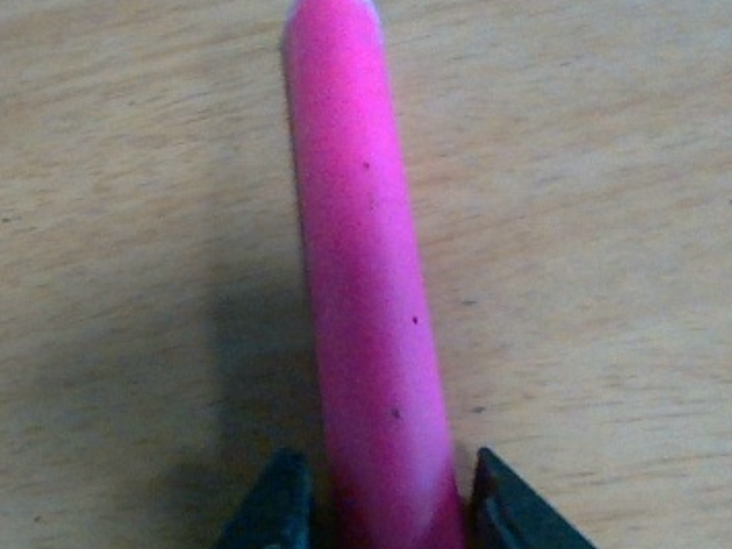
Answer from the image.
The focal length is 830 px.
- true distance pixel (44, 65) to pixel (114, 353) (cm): 6.2
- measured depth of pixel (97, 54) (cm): 14.9
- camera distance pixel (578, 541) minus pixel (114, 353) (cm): -3.5
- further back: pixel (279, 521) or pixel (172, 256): pixel (172, 256)
